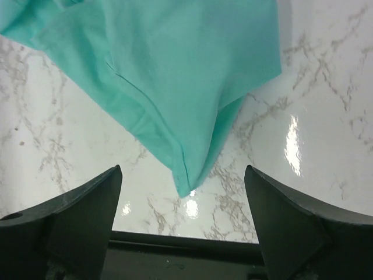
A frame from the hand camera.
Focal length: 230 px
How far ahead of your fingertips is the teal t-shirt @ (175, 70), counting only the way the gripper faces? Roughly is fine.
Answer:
11 cm
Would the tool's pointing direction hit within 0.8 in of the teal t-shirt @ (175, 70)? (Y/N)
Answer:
Y
